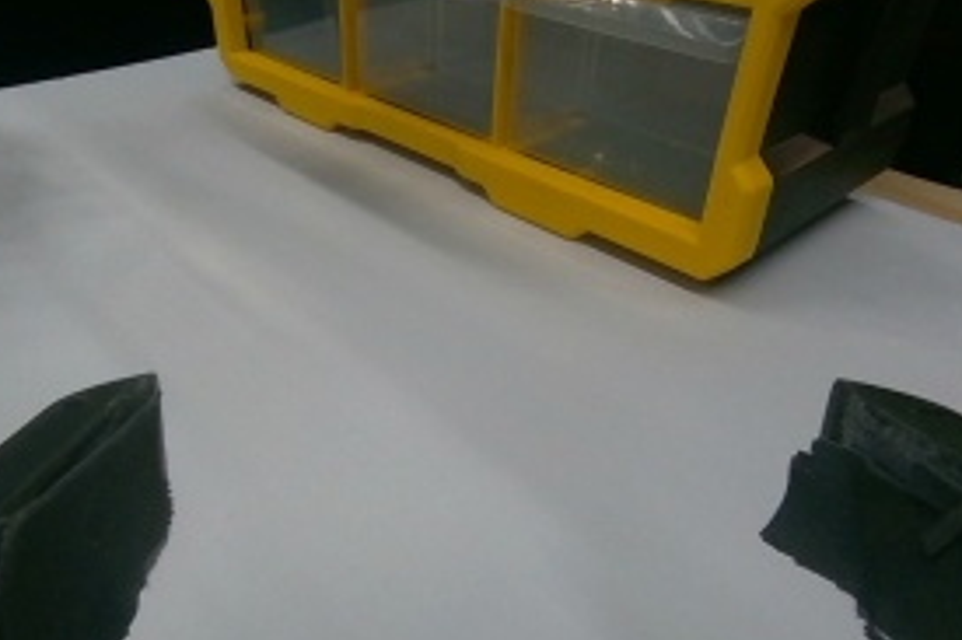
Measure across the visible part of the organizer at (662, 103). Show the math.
Physical size ≈ 32.1 cm
Edges: (302, 117), (904, 117)
Size in pixels = 904 − 302 = 602 px
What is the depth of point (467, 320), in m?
0.301
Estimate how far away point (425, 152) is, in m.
0.409
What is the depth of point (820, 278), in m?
0.322
